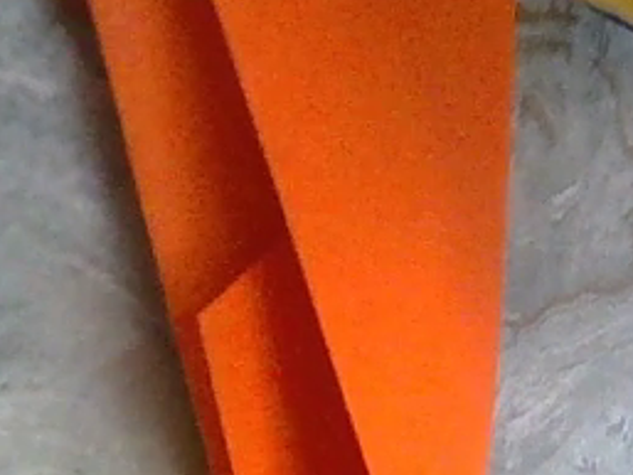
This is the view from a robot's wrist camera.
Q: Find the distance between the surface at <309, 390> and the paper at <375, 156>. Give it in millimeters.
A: approx. 17 millimeters
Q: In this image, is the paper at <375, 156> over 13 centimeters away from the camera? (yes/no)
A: no
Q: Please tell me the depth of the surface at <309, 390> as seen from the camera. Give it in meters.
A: approx. 0.070 meters
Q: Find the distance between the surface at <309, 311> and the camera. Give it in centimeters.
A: approx. 6.8 centimeters
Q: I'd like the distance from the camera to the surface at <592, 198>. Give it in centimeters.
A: approx. 10.6 centimeters
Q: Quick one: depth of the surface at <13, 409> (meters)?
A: approx. 0.055 meters
